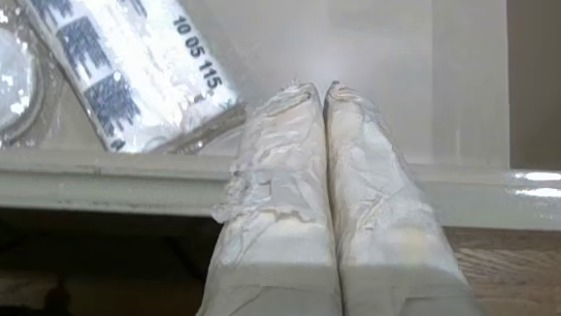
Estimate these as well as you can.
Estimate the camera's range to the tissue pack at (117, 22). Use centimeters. 47.1 centimeters.
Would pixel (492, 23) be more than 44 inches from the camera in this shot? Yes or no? No.
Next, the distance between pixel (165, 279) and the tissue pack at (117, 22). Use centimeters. 46.6 centimeters.
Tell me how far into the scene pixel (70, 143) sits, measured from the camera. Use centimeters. 50.0 centimeters.
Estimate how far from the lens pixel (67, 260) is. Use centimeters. 86.4 centimeters.
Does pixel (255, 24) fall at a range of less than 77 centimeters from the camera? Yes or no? Yes.
